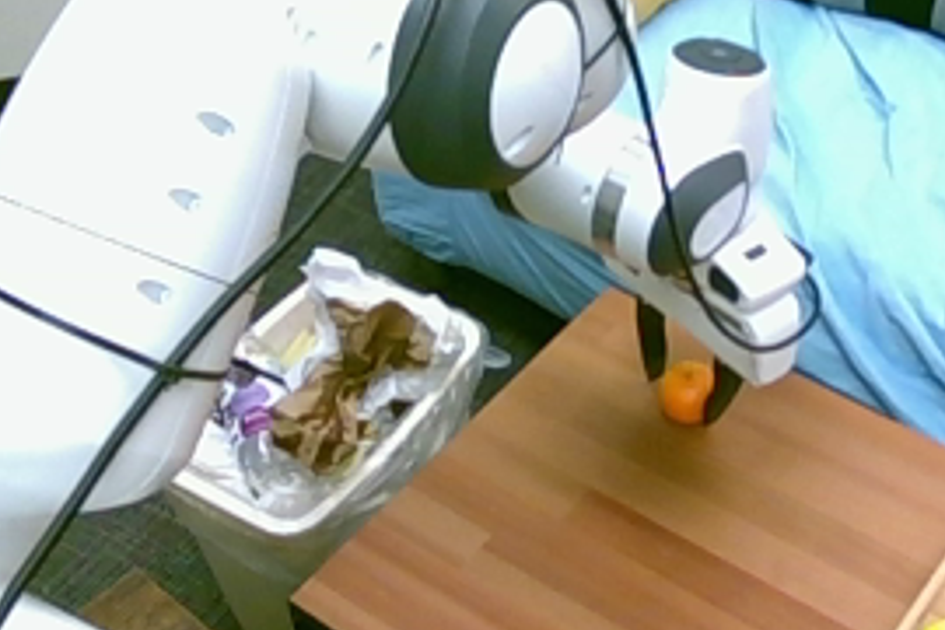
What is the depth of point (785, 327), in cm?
109.3
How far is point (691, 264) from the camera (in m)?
0.974
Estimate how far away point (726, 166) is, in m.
0.971
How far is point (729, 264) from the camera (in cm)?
106.5
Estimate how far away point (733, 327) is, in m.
1.115
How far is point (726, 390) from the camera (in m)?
1.183
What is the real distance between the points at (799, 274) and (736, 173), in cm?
13.5
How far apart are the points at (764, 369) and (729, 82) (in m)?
0.240
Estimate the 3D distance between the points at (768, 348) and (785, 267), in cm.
6.4
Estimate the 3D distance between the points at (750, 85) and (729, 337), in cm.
22.3
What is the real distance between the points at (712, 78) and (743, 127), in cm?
4.2
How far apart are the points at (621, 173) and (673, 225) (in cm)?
5.3
